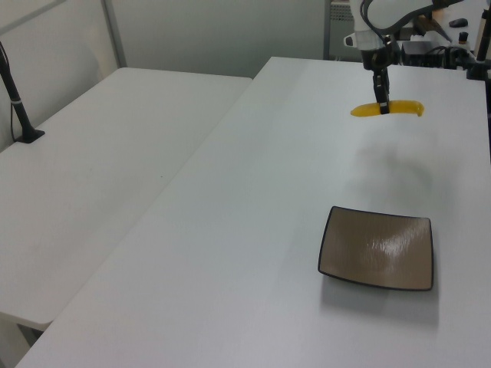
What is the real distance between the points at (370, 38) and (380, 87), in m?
0.120
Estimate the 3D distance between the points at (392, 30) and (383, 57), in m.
0.149
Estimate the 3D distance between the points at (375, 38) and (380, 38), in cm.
1.1
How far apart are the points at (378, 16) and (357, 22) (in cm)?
14.5
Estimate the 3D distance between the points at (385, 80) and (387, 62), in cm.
5.1
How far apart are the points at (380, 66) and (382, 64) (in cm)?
0.8
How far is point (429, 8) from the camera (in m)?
0.943
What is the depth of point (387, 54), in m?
1.153
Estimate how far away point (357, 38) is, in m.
1.156
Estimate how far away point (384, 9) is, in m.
0.978
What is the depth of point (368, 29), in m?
1.116
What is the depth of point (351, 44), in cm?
120.0
